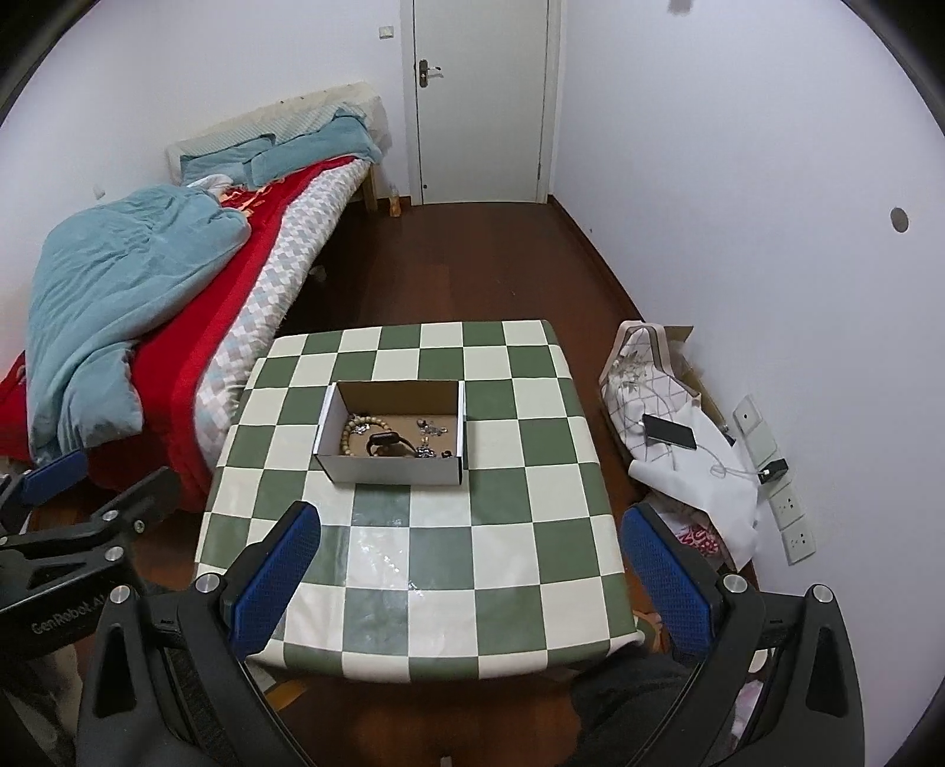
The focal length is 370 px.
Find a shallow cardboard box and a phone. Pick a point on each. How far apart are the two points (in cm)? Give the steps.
Shallow cardboard box: at (398, 403), depth ≈ 48.9 cm
Phone: at (657, 429), depth ≈ 75.9 cm
Offset in the image plane ≈ 53.1 cm
Depth offset = 75.9 − 48.9 = 27.0 cm
Distance = √(offset in the image plane² + depth offset²) = √(53.1² + 27.0²) = 59.6 cm
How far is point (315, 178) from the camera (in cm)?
125.6
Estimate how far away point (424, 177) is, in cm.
195.7
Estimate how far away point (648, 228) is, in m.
1.082
